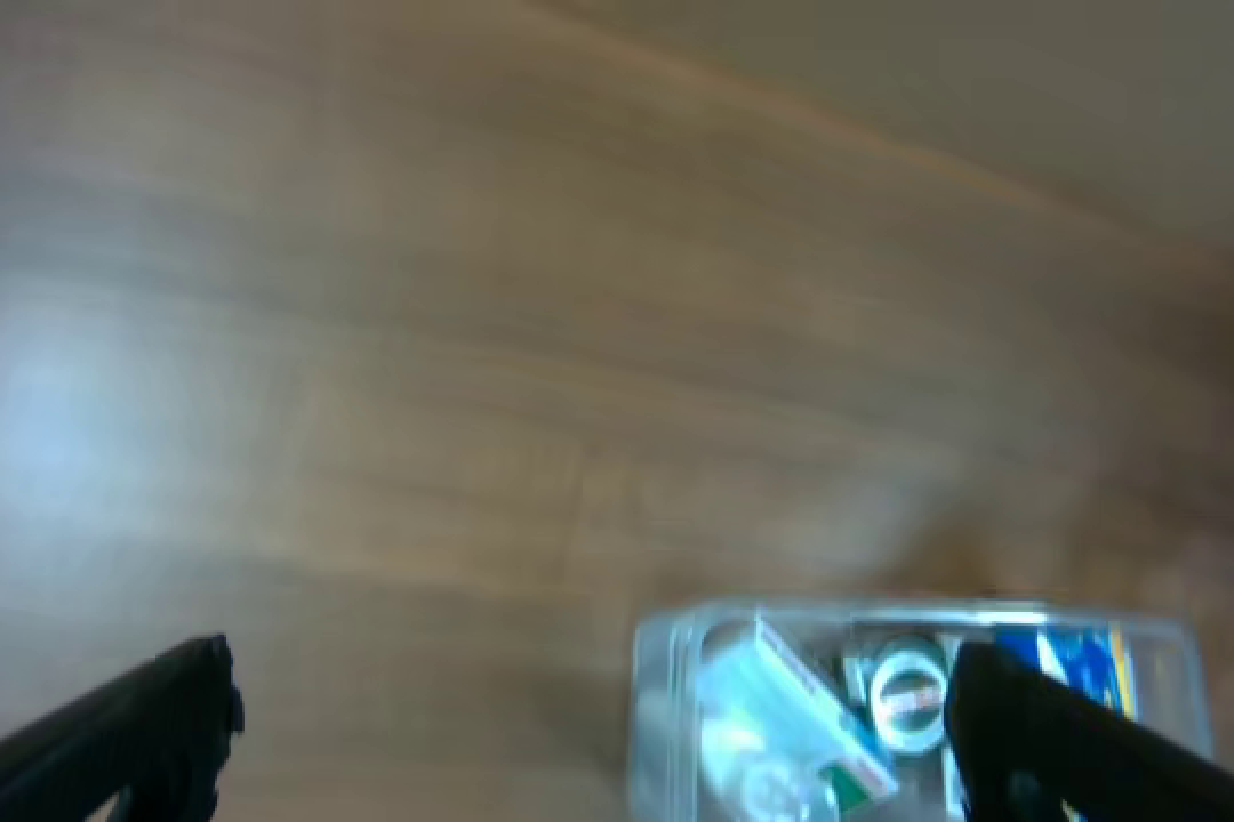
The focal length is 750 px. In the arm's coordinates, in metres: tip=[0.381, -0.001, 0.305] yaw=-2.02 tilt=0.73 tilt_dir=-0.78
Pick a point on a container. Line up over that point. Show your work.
Container: pixel (718, 763)
Spot straight below the gripper: (424, 603)
Error right in the image ≈ 0.168 m
Error up in the image ≈ -0.089 m
Image right, in the arm's axes = (cos(yaw), sin(yaw)) = (cos(-2.02), sin(-2.02)) = (-0.434, -0.901)
Image up, in the arm's axes = (-sin(yaw), cos(yaw)) = (0.901, -0.434)
Move = error right · image right + error up · image up = 0.168 · (-0.434, -0.901) + (-0.089) · (0.901, -0.434) = (-0.153, -0.113) m
Goal = tip + move = (0.381, -0.001) + (-0.153, -0.113) = (0.228, -0.114) m
Distance to move = √((-0.153)² + (-0.113)²) = 0.190 m
Already lined up (within 0.02 m)? 0.190 ≥ 0.02, so no
